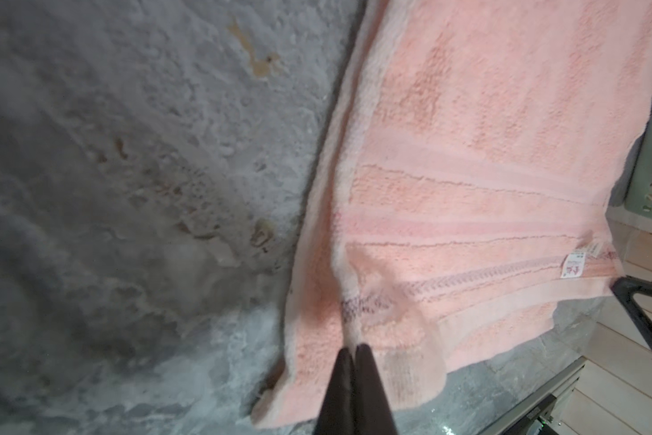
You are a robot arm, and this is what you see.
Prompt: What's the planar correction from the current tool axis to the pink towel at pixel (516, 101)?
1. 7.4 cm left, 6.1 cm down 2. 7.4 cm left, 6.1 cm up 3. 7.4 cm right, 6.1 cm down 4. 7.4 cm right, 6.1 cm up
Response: 4.

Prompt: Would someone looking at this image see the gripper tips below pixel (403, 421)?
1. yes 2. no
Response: 2.

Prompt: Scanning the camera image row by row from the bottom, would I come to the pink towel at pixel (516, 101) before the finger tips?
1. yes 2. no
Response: 2.

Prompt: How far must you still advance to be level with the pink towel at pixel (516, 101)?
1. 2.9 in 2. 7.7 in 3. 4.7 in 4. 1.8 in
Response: 1.

